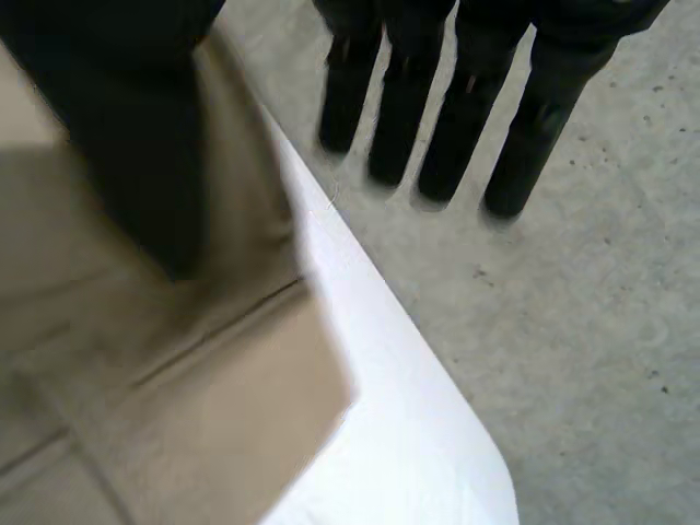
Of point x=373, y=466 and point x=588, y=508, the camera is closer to point x=373, y=466.
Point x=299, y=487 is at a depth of 0.213 m.
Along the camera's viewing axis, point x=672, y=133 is 0.458 m out.
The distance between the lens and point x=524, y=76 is 0.484 m.
